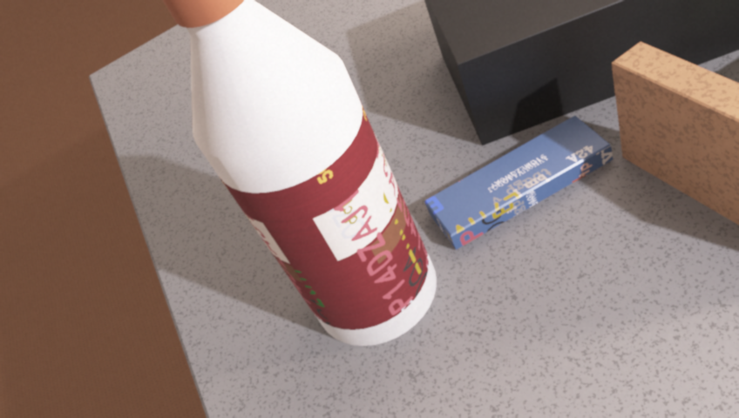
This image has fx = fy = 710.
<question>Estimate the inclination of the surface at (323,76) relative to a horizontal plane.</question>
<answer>62°.</answer>
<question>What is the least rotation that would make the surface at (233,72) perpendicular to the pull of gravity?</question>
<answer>62°.</answer>
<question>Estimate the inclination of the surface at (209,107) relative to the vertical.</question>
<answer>28°.</answer>
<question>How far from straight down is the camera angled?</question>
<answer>47°.</answer>
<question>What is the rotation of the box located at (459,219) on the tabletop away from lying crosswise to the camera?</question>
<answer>23°.</answer>
